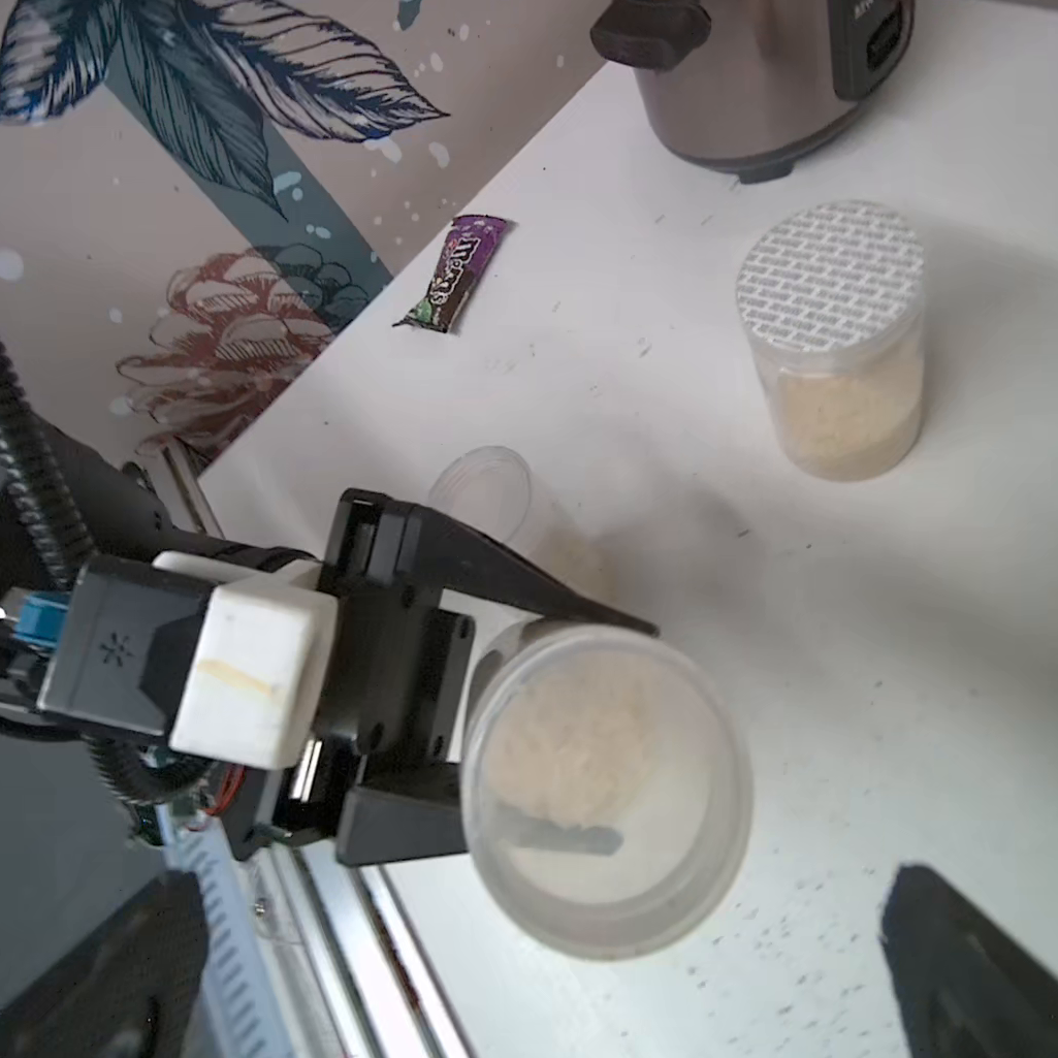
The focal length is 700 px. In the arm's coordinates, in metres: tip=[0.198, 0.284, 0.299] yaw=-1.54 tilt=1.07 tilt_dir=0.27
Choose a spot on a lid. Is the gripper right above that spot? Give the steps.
Lid: at (607, 787)
Spot straight below the gripper: (636, 920)
Gap right in the image ≈ -0.002 m
Gap up in the image ≈ 0.020 m
Image right, in the arm's axes = (cos(yaw), sin(yaw)) = (cos(-1.54), sin(-1.54)) = (0.031, -1.000)
Image up, in the arm's axes = (-sin(yaw), cos(yaw)) = (1.000, 0.031)
Move = gap right · image right + gap up · image up = -0.002 · (0.031, -1.000) + 0.020 · (1.000, 0.031) = (0.020, 0.003) m
New position = tip + move = (0.198, 0.284) + (0.020, 0.003) = (0.218, 0.287) m
Length of the move = √(0.020² + 0.003²) = 0.02022 m
Lined up (within 0.02 m)? 0.02022 ≥ 0.02, so no
